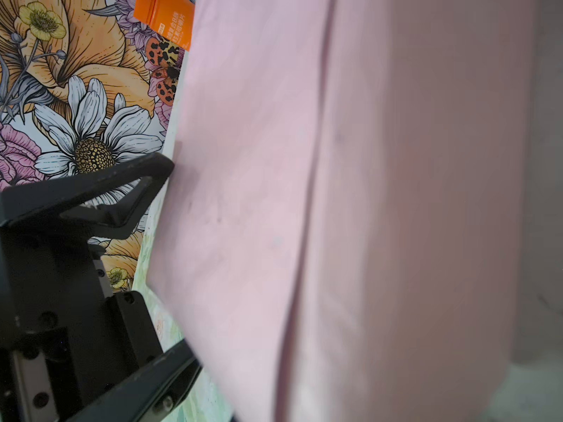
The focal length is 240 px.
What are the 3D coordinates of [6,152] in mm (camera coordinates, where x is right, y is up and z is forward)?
(-559, 111, 450)

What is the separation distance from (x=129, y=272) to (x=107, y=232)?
1.910 feet

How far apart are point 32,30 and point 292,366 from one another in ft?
2.36

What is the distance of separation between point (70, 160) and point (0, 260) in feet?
1.82

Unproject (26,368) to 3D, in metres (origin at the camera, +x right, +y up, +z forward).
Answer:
(-0.111, -0.064, 0.092)

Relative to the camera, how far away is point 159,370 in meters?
0.09

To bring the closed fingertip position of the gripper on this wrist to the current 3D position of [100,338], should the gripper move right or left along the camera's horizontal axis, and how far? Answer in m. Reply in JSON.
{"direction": "left", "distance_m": 0.092}

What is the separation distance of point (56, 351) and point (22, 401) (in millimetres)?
20

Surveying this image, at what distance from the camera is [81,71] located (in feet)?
1.63

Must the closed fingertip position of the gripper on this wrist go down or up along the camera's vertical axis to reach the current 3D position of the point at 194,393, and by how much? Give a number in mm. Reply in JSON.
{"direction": "down", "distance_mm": 115}

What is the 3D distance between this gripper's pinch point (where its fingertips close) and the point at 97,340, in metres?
0.10

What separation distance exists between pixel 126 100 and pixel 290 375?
2.227 feet

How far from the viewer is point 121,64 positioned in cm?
53.3

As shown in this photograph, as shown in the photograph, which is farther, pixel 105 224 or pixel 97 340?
pixel 105 224

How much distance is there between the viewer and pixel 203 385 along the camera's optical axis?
0.21 meters

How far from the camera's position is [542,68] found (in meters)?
0.08

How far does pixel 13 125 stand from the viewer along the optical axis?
17.70 inches

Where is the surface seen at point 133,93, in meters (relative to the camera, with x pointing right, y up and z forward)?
(-0.355, 0.262, 0.557)

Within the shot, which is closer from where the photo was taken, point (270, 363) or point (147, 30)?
point (270, 363)

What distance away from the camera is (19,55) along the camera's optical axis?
1.443 ft

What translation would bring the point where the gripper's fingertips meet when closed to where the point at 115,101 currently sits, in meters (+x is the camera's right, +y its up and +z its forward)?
(-0.381, 0.293, 0.449)

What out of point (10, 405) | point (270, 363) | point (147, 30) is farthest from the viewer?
point (147, 30)

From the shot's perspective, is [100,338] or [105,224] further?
[105,224]

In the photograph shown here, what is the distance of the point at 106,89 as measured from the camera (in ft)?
1.73

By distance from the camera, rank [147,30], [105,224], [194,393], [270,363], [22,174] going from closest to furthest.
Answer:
1. [270,363]
2. [105,224]
3. [194,393]
4. [22,174]
5. [147,30]

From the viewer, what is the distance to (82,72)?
0.50 metres
